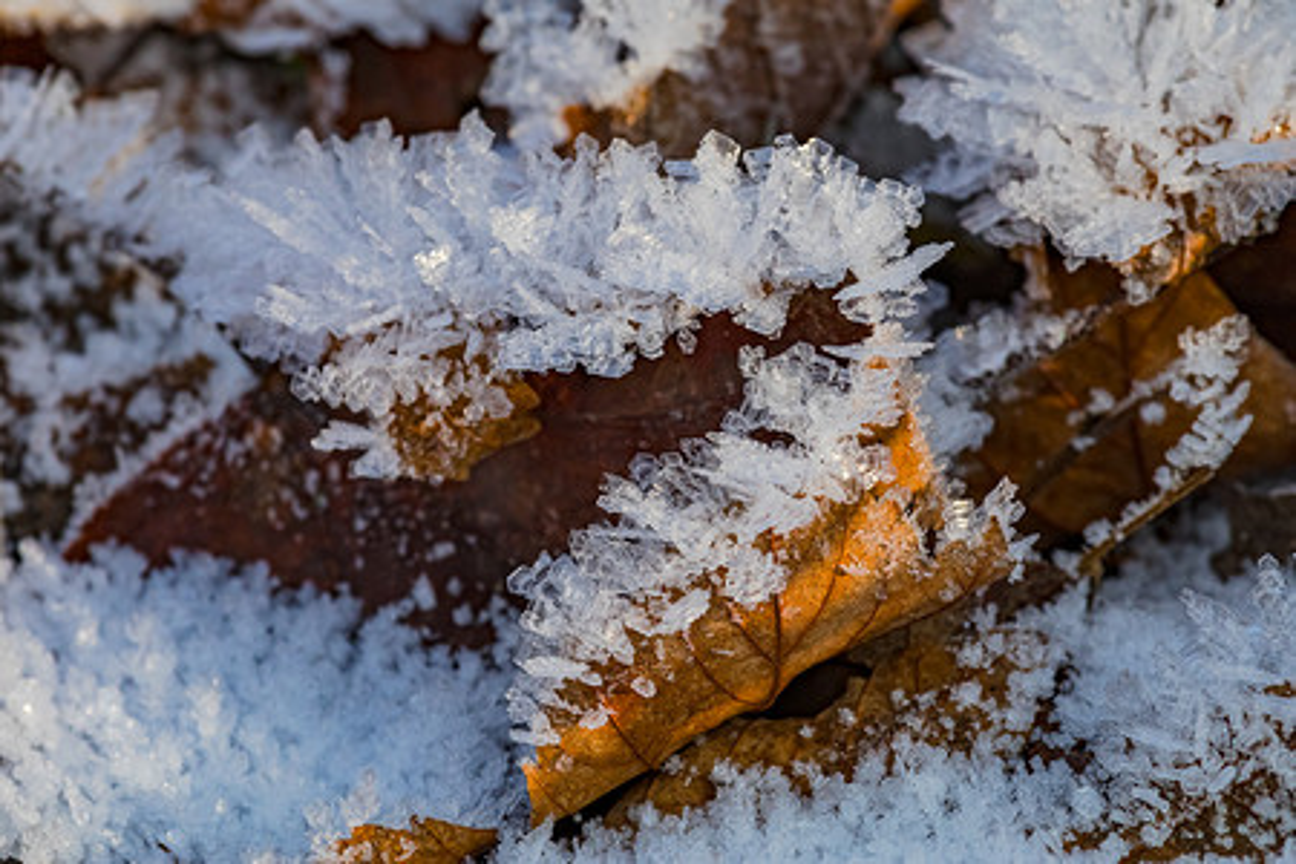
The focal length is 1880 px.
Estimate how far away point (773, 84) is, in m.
0.17
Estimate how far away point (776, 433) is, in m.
0.14
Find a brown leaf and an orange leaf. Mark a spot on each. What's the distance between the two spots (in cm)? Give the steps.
Brown leaf: pixel (430, 522), depth: about 16.2 cm
Orange leaf: pixel (761, 640), depth: about 14.3 cm
Gap across the image: about 2.9 cm
Depth gap = 16.2 - 14.3 = 1.9 cm
Total distance = sqrt(gap across the image^2 + depth gap^2) = sqrt(2.9^2 + 1.9^2) = 3.5 cm
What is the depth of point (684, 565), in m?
0.14
